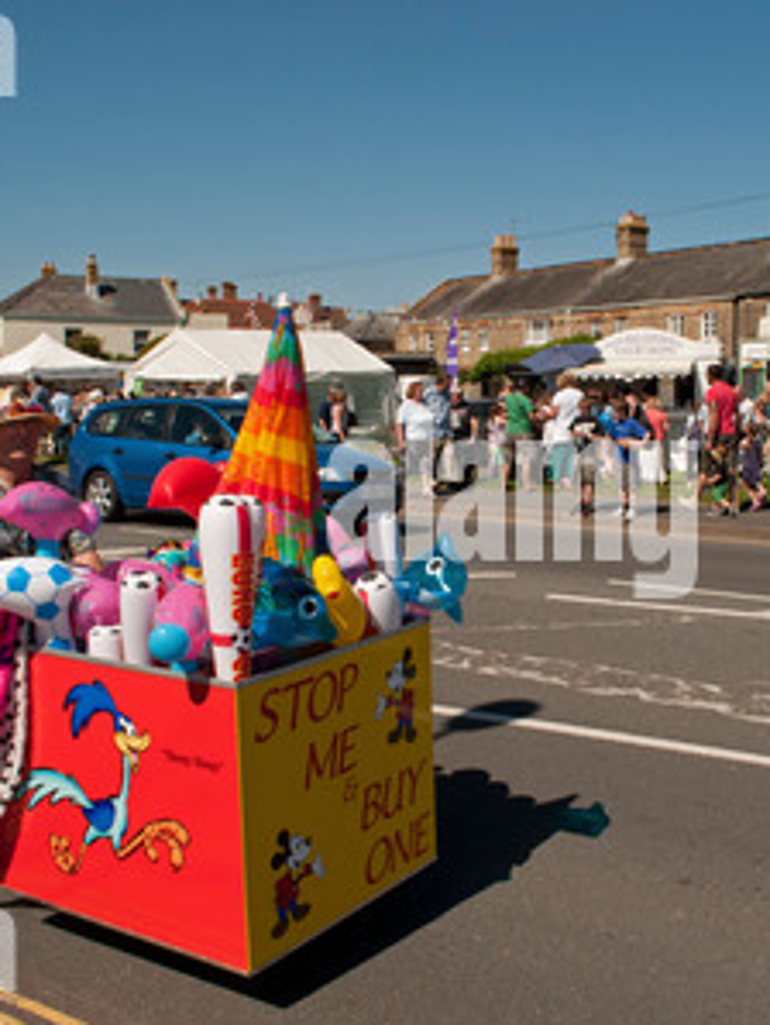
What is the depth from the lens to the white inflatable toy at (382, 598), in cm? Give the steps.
Edge pixels: (369, 574), (393, 632)
Actual size across the view ≈ 21.1 cm
Size in the image = sqrt((393 - 369)^2 + (632 - 574)^2) = 63 px
Focal length ≈ 1240 px
Distance from the camera = focal length * actual size / size in the image = 1240 * 21.1 / 63 = 415.3 cm
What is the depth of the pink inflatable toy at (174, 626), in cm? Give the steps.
Edge pixels: (186, 580), (186, 672)
Actual size across the view ≈ 27.2 cm
Size in the image = 672 - 580 = 92 px
Distance from the camera = focal length * actual size / size in the image = 1240 * 27.2 / 92 = 366.6 cm
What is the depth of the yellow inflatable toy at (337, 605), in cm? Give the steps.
Edge pixels: (325, 554), (356, 642)
Actual size across the view ≈ 29.0 cm
Size in the image = sqrt((356 - 325)^2 + (642 - 554)^2) = 93 px
Distance from the camera = focal length * actual size / size in the image = 1240 * 29.0 / 93 = 386.7 cm
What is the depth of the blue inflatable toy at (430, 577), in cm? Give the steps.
Edge pixels: (445, 534), (445, 615)
Actual size across the view ≈ 29.1 cm
Size in the image = 615 - 534 = 81 px
Distance from the camera = focal length * actual size / size in the image = 1240 * 29.1 / 81 = 445.5 cm
